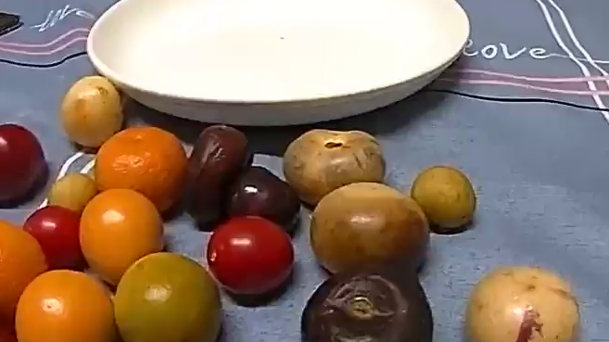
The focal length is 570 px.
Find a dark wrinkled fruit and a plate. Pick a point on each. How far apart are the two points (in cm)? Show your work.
Dark wrinkled fruit: at (222, 151), depth ~ 23.2 cm
Plate: at (285, 38), depth ~ 39.4 cm
Difference in the image plane ~ 9.6 cm
Depth difference = 39.4 - 23.2 = 16.2 cm
Total distance = sqrt(difference in the image plane**2 + depth difference**2) = sqrt(9.6**2 + 16.2**2) = 18.8 cm
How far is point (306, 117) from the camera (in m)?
0.284
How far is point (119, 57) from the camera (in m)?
0.345
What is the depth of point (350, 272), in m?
0.197
